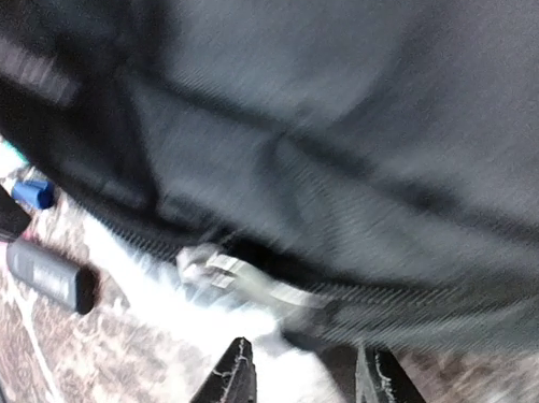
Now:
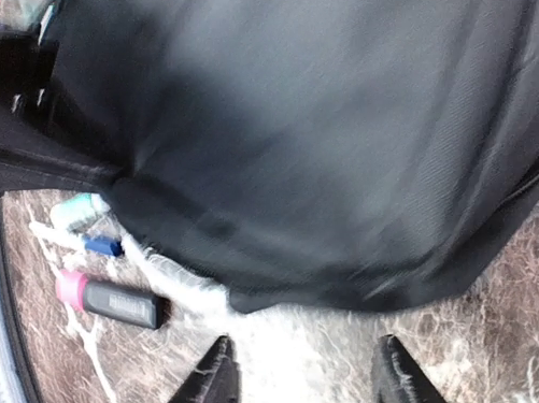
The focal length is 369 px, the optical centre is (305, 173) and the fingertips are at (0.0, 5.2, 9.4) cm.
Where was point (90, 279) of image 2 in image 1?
[19, 242]
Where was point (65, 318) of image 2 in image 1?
[5, 284]
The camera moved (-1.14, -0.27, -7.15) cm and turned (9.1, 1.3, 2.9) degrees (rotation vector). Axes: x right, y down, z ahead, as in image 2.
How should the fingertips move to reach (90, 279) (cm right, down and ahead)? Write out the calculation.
In image 1: (19, 242)
Lens distortion: too large to triangulate
Estimated depth ≈ 21.9 cm
Right of the camera ≈ -14.9 cm
Down from the camera ≈ 7.4 cm
Offset = (right, down, depth) - fingertips = (-14.9, 7.4, 21.9) - (0.0, 5.2, 9.4) = (-14.9, 2.2, 12.5) cm
Between the fingers? no
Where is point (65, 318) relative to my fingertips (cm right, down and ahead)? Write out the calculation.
In image 1: (5, 284)
Lens distortion: too large to triangulate
Estimated depth ≈ 24.4 cm
Right of the camera ≈ -19.9 cm
Down from the camera ≈ 12.0 cm
Offset = (right, down, depth) - fingertips = (-19.9, 12.0, 24.4) - (0.0, 5.2, 9.4) = (-19.9, 6.8, 15.0) cm
Between the fingers? no
